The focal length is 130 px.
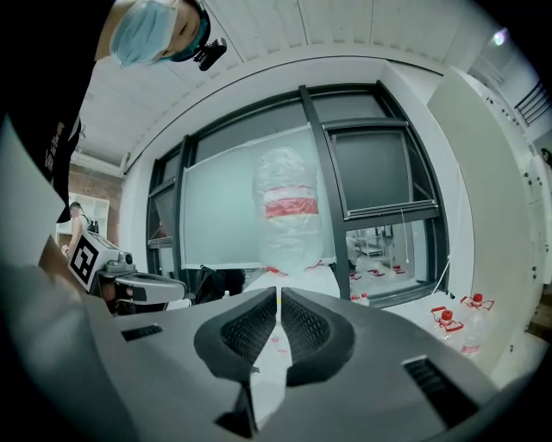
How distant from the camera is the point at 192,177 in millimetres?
1502

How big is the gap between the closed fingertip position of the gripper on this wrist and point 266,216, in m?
0.356

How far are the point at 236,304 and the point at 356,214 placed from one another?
1005mm

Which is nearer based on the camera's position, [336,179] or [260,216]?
[260,216]

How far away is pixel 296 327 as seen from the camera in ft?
0.256

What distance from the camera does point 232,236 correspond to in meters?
1.220

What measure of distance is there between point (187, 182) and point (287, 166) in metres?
1.689

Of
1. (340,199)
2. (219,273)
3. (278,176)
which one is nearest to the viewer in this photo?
(278,176)

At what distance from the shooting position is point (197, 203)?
1.413 meters

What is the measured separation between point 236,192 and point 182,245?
98.0 cm

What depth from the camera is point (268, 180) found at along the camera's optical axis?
0.454 metres

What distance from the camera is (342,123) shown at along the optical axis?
3.117ft

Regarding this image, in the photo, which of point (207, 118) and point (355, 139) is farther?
point (207, 118)

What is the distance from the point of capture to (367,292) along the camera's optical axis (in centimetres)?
91.8

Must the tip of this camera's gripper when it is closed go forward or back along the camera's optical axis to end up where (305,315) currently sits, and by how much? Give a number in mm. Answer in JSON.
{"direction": "back", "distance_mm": 37}

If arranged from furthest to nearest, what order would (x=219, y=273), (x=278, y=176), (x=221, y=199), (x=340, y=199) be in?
(x=221, y=199), (x=219, y=273), (x=340, y=199), (x=278, y=176)

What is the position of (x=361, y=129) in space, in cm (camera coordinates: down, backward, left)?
(-85.1, -95.1, -78.5)

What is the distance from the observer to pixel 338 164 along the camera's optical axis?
3.431ft

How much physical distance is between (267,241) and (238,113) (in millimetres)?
1832

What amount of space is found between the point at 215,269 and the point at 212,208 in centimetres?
64.9

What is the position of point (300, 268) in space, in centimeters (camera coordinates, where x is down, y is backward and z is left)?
(15.8, -42.3, -7.7)

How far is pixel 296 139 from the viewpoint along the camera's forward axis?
1153mm

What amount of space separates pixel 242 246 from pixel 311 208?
895mm

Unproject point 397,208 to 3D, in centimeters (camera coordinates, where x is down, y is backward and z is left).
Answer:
(-9.6, -78.9, -90.8)

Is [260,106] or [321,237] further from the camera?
[260,106]

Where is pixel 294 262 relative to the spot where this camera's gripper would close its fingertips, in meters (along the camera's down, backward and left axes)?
(0.085, -0.311, -0.062)

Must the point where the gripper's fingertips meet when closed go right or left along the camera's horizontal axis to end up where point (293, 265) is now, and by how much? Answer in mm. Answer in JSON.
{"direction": "right", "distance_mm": 60}
